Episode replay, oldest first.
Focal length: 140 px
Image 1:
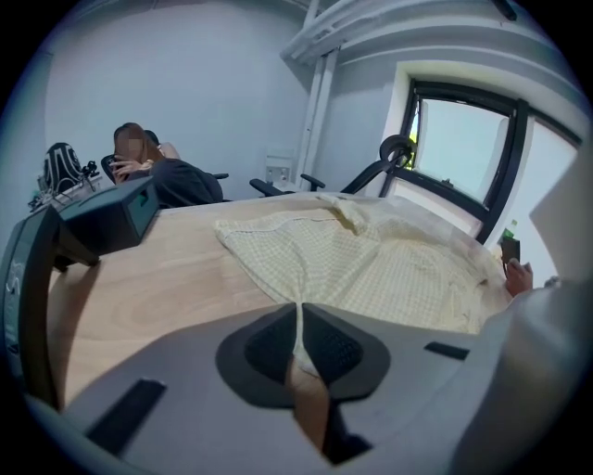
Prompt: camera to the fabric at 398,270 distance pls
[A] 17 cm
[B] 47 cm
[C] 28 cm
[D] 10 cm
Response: A

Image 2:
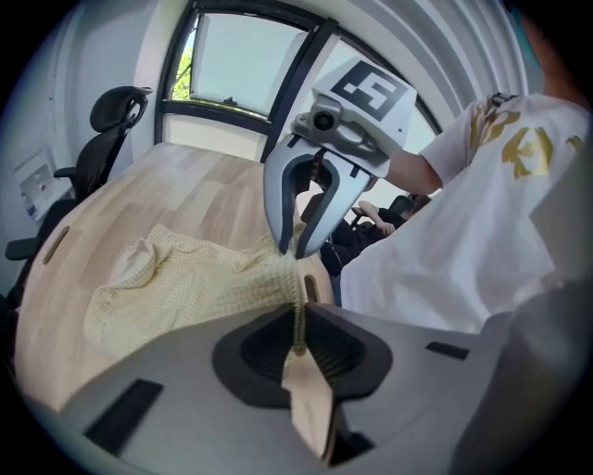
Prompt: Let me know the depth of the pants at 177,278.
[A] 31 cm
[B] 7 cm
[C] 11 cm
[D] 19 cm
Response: D

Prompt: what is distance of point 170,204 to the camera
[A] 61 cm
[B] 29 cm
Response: B

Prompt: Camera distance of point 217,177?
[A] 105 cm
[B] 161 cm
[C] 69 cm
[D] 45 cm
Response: D

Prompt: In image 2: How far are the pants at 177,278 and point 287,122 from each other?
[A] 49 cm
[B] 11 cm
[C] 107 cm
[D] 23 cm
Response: C

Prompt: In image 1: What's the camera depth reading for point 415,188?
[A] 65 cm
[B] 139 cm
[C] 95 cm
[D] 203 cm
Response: C

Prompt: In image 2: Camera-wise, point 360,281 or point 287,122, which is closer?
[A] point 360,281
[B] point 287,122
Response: A

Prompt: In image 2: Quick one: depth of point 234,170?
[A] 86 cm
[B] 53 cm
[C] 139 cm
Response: B

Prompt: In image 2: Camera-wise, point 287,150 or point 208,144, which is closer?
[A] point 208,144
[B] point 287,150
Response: B

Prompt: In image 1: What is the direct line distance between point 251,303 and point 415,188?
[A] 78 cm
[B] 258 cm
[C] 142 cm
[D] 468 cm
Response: C

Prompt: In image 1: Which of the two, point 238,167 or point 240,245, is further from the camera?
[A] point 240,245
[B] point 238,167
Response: B

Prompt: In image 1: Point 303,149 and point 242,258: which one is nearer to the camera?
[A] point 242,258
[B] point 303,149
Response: A

